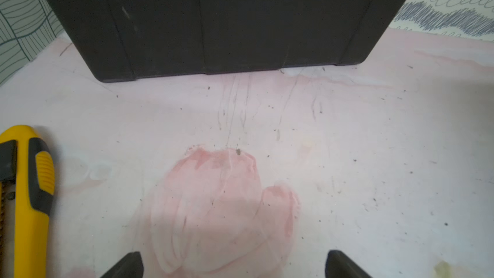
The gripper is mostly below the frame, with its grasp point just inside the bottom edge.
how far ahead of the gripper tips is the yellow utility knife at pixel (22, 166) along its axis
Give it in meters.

approximately 0.058 meters

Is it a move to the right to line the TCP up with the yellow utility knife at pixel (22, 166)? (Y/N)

N

